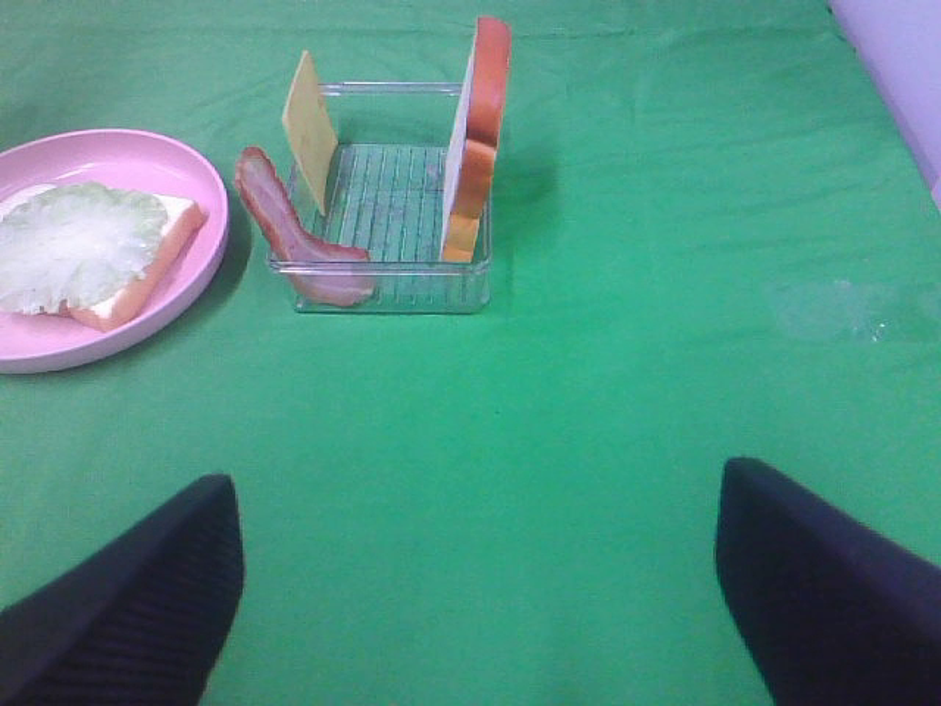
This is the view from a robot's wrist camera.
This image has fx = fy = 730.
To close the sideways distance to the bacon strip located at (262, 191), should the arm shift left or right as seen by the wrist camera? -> Left.
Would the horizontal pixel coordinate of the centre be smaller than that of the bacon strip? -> No.
